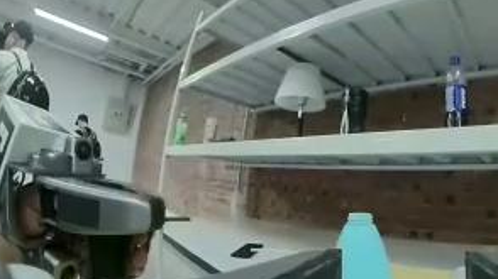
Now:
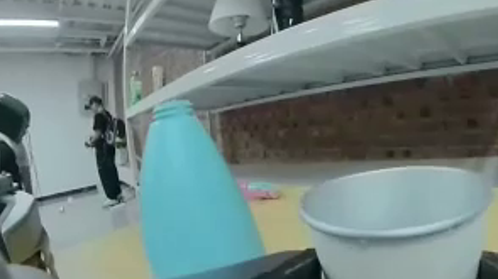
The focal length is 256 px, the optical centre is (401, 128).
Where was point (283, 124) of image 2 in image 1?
[313, 191]
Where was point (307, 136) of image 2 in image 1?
[335, 206]
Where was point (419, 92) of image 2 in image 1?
[446, 181]
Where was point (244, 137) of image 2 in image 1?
[272, 196]
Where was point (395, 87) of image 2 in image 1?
[425, 175]
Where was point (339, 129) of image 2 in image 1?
[368, 205]
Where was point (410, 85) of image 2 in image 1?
[439, 175]
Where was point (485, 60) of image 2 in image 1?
out of view
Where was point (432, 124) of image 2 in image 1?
[456, 212]
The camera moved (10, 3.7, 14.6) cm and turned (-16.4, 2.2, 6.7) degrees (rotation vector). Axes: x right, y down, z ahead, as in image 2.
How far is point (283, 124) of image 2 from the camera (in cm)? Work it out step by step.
Match in image 1: (313, 191)
Lens distortion: too large to triangulate
Depth: about 137.2 cm
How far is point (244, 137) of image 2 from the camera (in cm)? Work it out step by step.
Match in image 1: (272, 196)
Lens distortion: too large to triangulate
Depth: about 154.2 cm
